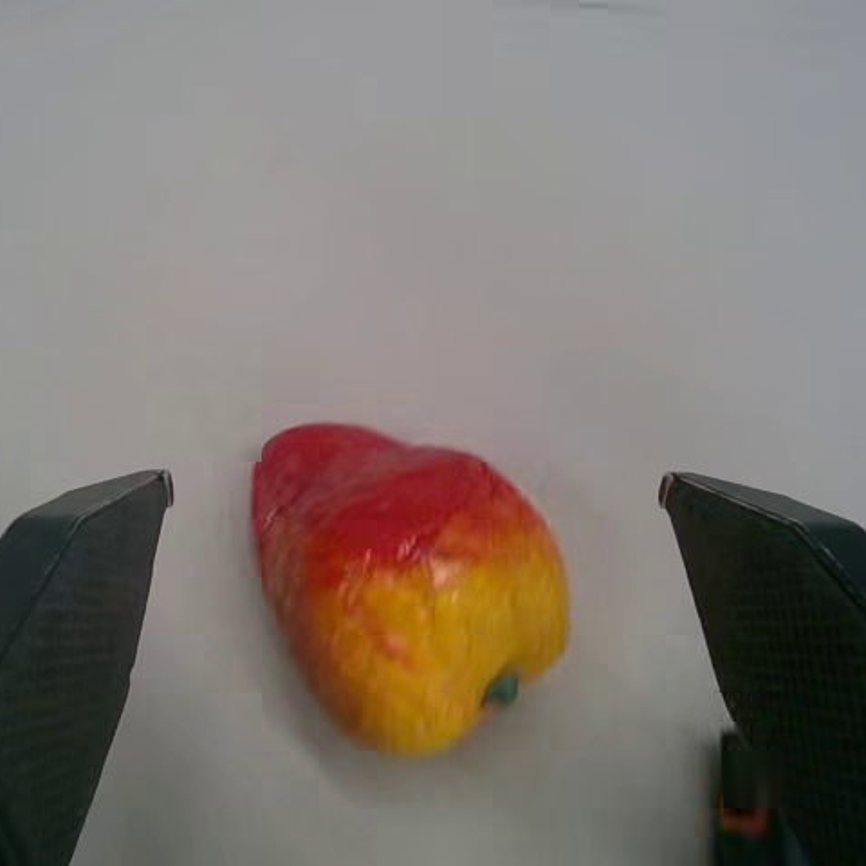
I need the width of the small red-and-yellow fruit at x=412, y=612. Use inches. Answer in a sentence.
The physical width of the small red-and-yellow fruit at x=412, y=612 comes out to 2.2 inches.
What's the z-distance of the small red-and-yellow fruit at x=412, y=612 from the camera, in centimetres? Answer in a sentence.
From where the picture was taken, the small red-and-yellow fruit at x=412, y=612 is about 12.3 centimetres away.
